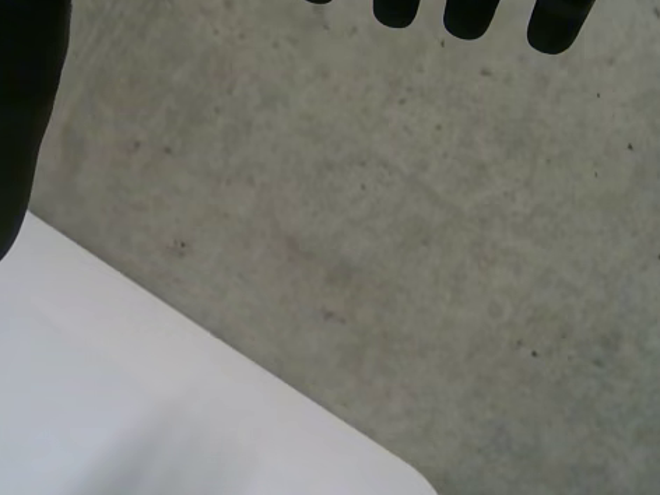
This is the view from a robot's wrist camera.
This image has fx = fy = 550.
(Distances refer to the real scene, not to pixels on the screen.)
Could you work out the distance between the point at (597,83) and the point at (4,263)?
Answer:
About 66.5 centimetres, straight-line.
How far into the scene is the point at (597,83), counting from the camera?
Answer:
It's roughly 61.7 centimetres from the lens.
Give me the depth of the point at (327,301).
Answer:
68.8 centimetres.
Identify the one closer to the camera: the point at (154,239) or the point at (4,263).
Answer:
The point at (4,263), I think.
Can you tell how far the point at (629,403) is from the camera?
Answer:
69.4 centimetres, roughly.
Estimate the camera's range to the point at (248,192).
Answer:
Somewhere near 66.3 centimetres.
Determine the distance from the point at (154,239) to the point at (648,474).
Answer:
Roughly 67.7 centimetres in a straight line.
